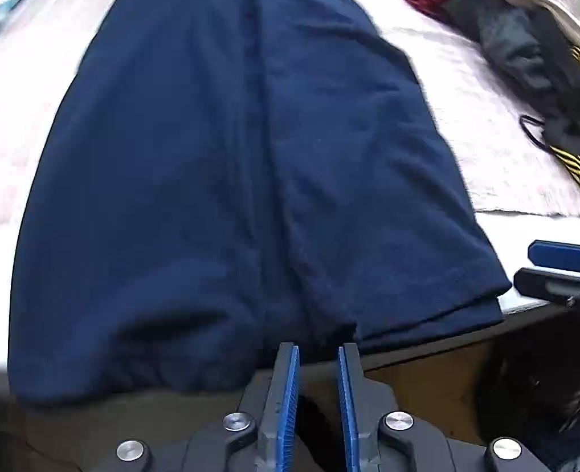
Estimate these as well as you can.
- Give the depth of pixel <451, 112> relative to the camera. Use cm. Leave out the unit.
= 27.3
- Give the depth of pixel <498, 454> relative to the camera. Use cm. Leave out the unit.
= 5.4
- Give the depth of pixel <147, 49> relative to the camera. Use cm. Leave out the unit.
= 22.5
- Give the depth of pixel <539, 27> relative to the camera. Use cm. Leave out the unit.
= 28.1
